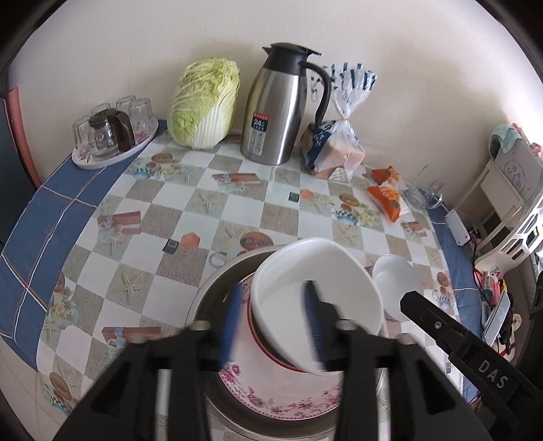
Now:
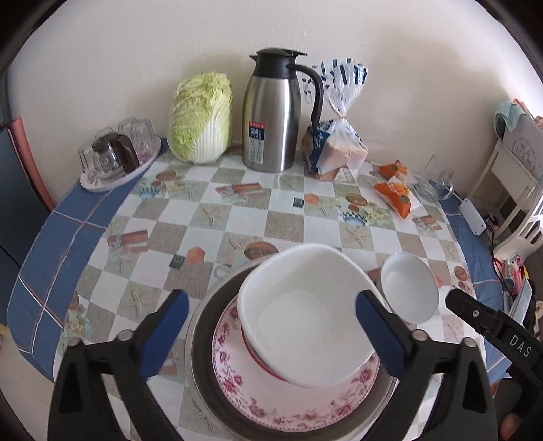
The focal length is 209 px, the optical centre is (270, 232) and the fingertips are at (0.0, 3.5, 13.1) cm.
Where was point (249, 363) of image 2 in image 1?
[249, 352]
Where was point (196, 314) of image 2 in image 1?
[196, 301]
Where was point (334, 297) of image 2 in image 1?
[337, 290]
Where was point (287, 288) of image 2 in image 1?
[292, 280]
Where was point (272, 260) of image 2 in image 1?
[283, 251]
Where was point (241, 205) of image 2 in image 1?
[238, 194]
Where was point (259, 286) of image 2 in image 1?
[270, 276]
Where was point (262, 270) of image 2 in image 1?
[273, 260]
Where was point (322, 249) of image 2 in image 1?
[329, 244]
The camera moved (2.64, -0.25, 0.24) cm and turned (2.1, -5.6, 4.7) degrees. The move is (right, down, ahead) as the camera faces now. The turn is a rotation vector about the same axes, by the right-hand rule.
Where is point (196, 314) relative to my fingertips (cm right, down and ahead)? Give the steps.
In image 1: (196, 301)
Lens distortion: significant, but it mostly cancels in the depth
Without the rotation = (196, 301) rotated by (-2.1, 5.6, -4.7) degrees = (224, 312)
Disparity in x = 224 - 196 = 28 px
Pixels from centre = 224 - 270 = -46 px
Depth = (focal length · move right - pixels from centre · move ahead) / disparity = (209 · 2.64 - (-46) · 0.24) / 28 = (551.76 - (-11.04)) / 28 = 562.8 / 28 = 20.1 cm
Right of the camera ≈ -7.9 cm
Down from the camera ≈ 8.7 cm
Offset = (right, down, depth) - fingertips = (-7.9, 8.7, 20.1) - (0.0, 3.5, 13.1) = (-7.9, 5.2, 7.0) cm
Between the fingers? no
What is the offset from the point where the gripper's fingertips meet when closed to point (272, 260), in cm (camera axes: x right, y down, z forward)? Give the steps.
In image 1: (283, 251)
Lens distortion: small
Without the rotation = (283, 251) rotated by (-2.1, 5.6, -4.7) degrees = (306, 257)
Disparity in x = 306 - 272 = 34 px
Pixels from centre = 306 - 270 = 36 px
Depth = (focal length · move right - pixels from centre · move ahead) / disparity = (209 · 2.64 - 36 · 0.24) / 34 = (551.76 - 8.64) / 34 = 543.12 / 34 = 16.0 cm
Right of the camera = (x - centre x) · depth / focal length = (272 - 270) · 16.0 / 209 = 0.2 cm
Down from the camera = (y - centre y) · depth / focal length = (260 - 232) · 16.0 / 209 = 2.1 cm
Offset = (right, down, depth) - fingertips = (0.2, 2.1, 16.0) - (0.0, 3.5, 13.1) = (0.2, -1.4, 2.9) cm
Between the fingers? no
